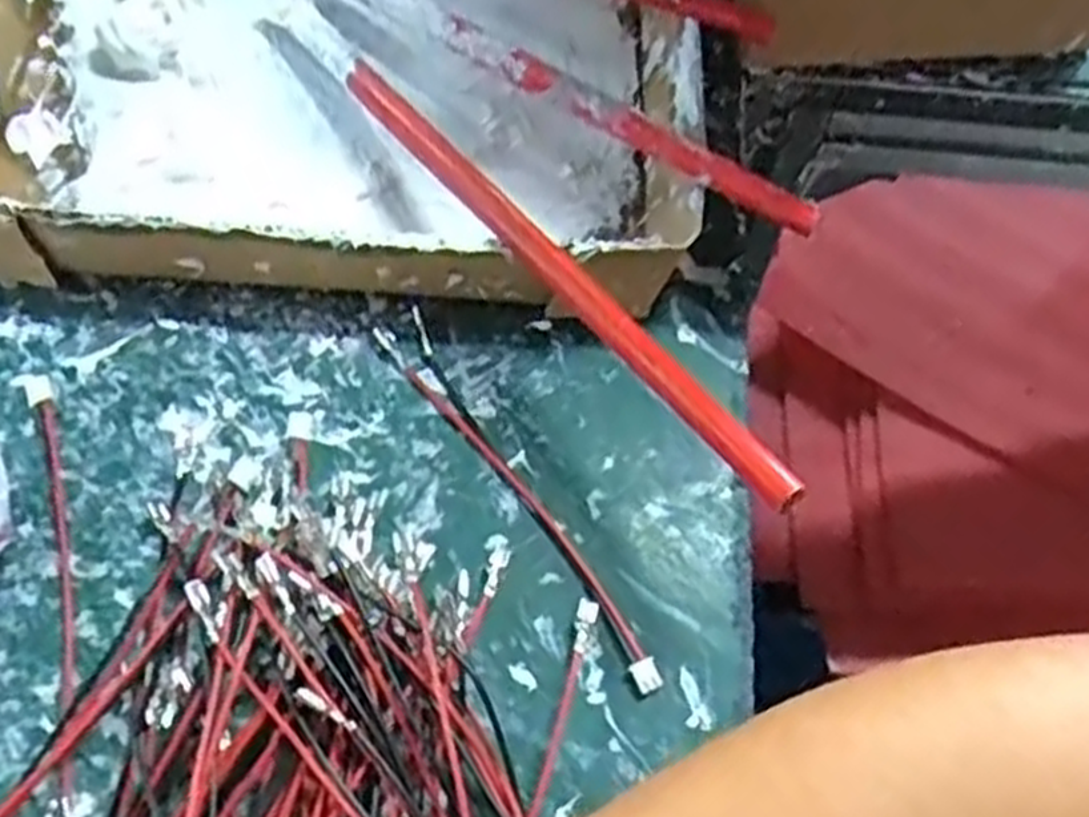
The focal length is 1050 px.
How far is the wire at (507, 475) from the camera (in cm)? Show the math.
Edge pixels: (413, 317), (662, 688)
True size ≈ 13.2 cm
Size in pixels = √((662 − 413)² + (688 − 317)²) = 447 px
Distance = focal length × true size / size in pixels = 1050 × 13.2 / 447 = 31.0 cm
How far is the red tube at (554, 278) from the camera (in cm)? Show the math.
Edge pixels: (354, 70), (793, 500)
True size ≈ 17.4 cm
Size in pixels = √((793 − 354)² + (500 − 70)²) = 615 px
Distance = focal length × true size / size in pixels = 1050 × 17.4 / 615 = 29.7 cm
